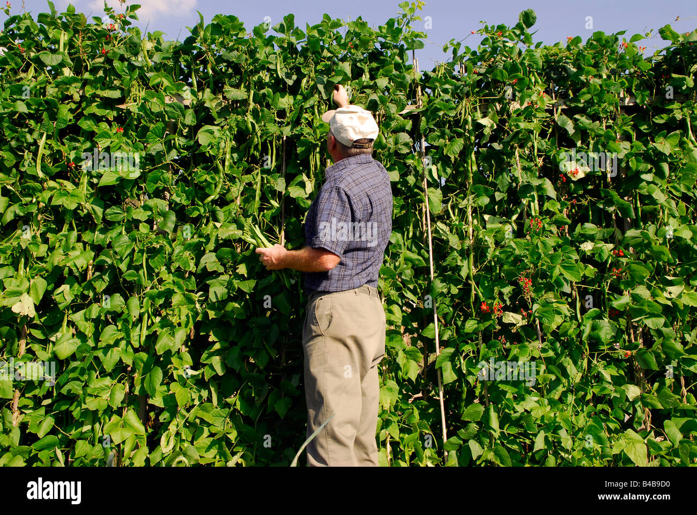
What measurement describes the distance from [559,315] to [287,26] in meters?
2.06

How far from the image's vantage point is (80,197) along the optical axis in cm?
236

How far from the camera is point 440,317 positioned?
258 centimetres

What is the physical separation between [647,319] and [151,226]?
2706mm

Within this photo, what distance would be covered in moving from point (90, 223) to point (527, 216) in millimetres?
2329

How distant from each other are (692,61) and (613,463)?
7.27ft

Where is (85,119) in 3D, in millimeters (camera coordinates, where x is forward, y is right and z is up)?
(2387, -1346, 704)

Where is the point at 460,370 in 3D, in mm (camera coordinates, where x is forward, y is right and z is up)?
(2484, 596, -601)

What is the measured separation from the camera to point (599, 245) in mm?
2494

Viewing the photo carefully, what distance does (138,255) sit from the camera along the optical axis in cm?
232

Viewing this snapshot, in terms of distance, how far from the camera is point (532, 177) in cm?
244

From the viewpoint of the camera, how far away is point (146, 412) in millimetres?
2490

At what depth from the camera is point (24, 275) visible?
234cm

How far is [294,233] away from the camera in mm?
2443

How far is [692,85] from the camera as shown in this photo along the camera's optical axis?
8.21 ft

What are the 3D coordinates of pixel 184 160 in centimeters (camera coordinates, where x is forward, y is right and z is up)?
(251, -88, 52)

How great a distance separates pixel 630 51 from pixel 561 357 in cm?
168

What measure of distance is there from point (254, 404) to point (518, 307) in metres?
1.49
